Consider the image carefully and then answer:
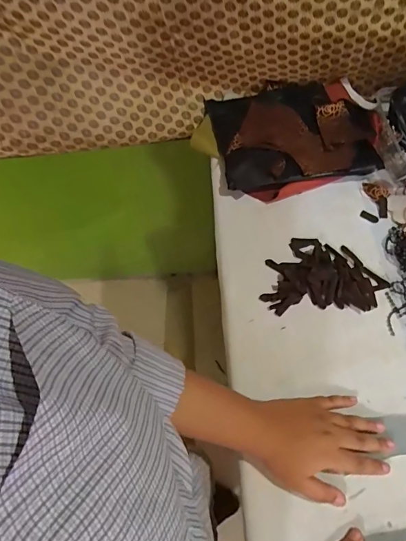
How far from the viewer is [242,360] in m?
0.484

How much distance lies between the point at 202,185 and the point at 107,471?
2.853ft

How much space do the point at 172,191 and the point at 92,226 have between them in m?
0.267

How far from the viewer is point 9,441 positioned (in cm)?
17.5

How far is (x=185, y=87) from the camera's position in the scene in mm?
693

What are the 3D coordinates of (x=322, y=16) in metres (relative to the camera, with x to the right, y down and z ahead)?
(0.174, -0.370, 0.538)

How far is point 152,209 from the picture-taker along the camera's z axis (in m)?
1.092

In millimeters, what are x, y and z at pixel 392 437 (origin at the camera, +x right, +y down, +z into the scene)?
(210, 183, 439)

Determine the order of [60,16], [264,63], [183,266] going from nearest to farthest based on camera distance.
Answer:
[60,16] → [264,63] → [183,266]

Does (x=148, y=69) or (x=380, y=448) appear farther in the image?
(x=148, y=69)

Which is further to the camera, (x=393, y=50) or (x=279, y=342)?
(x=393, y=50)

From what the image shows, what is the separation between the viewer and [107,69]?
0.653m

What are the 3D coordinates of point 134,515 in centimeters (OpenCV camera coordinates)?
(-3.1, 11.2, 19.7)

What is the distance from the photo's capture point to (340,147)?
59.8cm

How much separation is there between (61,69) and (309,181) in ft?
1.442

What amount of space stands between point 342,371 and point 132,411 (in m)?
0.326

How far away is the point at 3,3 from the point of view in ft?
1.789

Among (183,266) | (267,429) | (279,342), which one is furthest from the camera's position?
(183,266)

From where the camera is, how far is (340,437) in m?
0.420

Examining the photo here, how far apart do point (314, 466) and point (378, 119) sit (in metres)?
0.520

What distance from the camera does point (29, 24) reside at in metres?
0.572

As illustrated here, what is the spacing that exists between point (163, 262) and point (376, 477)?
1.017m

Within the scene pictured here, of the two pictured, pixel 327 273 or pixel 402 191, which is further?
pixel 402 191
